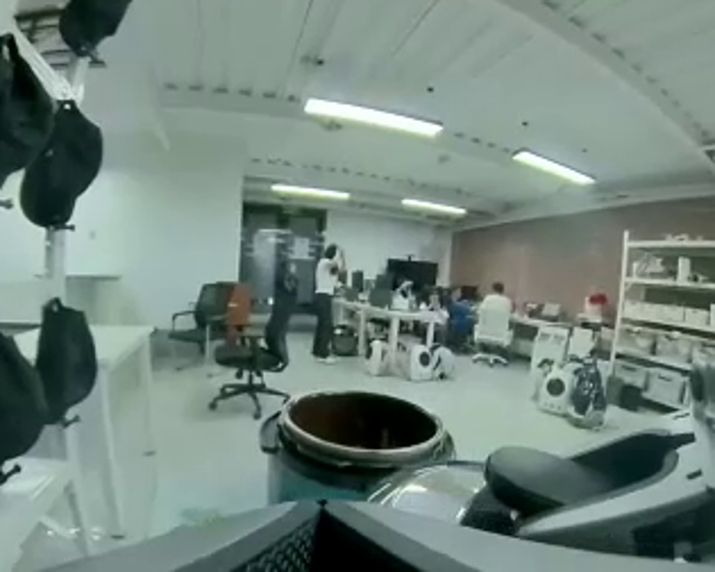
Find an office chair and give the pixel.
(x=250, y=357)
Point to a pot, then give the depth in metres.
(x=362, y=407), 0.53m
